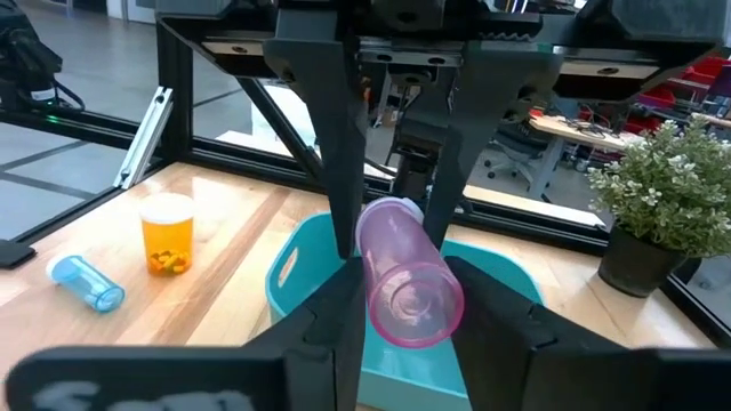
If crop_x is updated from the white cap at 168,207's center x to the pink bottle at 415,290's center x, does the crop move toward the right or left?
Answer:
right
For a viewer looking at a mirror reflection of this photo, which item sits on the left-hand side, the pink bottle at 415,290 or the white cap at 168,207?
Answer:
the pink bottle
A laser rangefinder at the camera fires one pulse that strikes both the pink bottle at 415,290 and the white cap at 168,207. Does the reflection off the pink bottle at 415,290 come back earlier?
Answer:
yes
